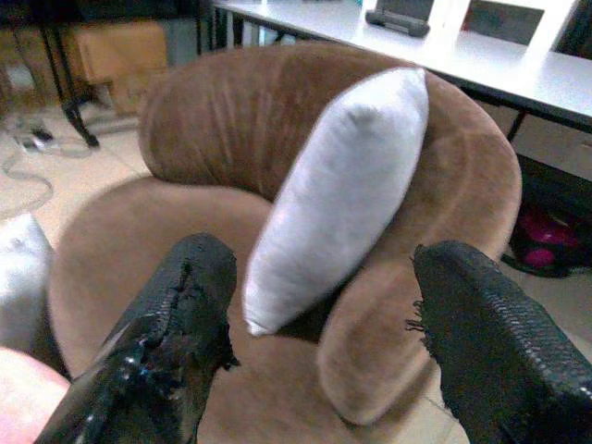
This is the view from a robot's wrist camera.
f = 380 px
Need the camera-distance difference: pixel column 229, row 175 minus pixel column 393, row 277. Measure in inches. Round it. Something like 19in.
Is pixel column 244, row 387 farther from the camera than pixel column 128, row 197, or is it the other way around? Pixel column 128, row 197 is the farther one.
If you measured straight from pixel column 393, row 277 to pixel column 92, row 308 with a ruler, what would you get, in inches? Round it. roughly 19in
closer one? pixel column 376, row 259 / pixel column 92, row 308 Pixel column 376, row 259 is nearer the lens.
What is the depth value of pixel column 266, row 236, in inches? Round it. 21in or so.
